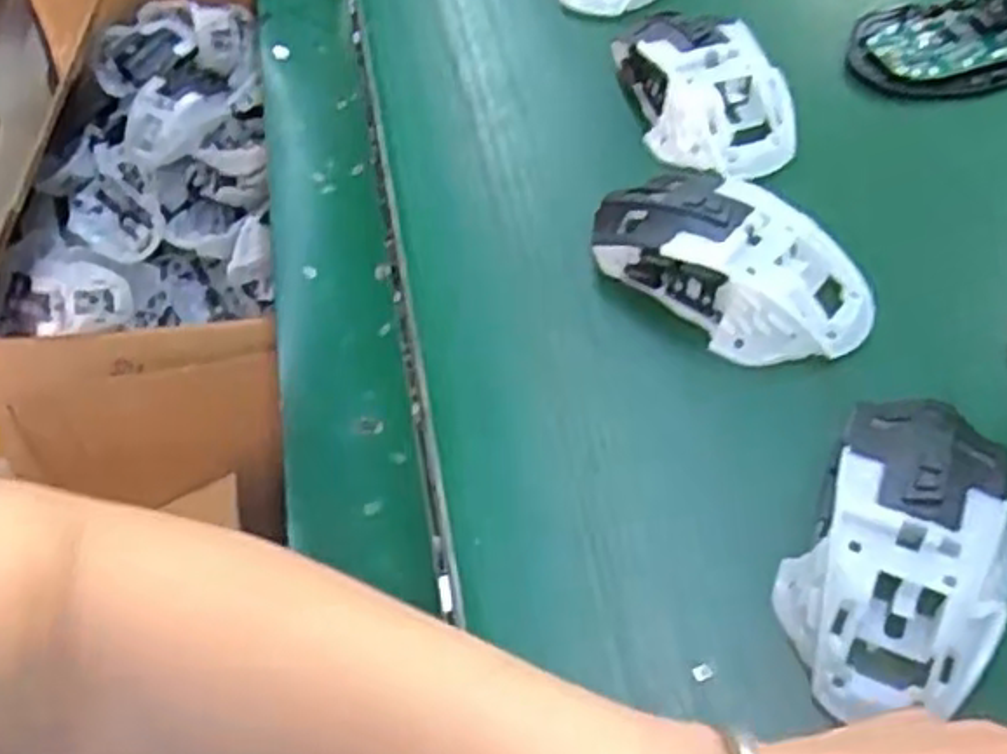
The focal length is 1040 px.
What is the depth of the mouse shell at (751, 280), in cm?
41.8
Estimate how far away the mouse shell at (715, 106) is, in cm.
49.1
